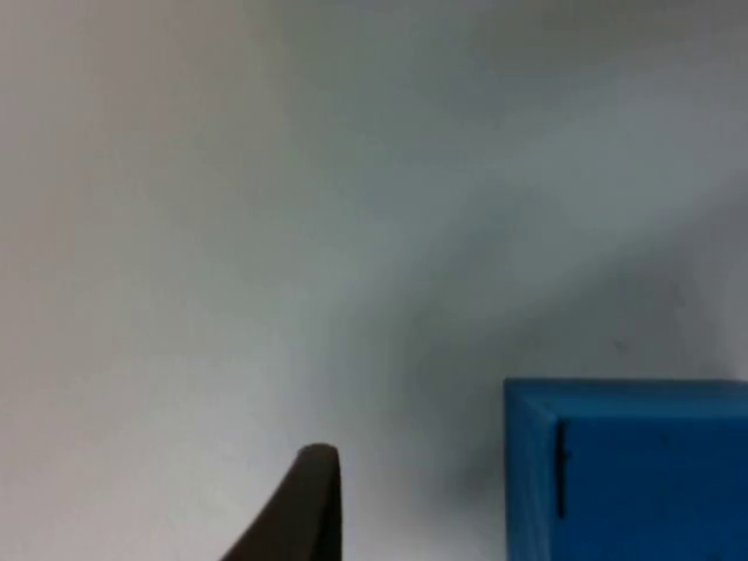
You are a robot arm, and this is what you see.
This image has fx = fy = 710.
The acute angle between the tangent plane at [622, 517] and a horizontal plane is 1 degree.
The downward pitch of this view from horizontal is 86 degrees.
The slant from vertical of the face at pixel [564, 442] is 69 degrees.
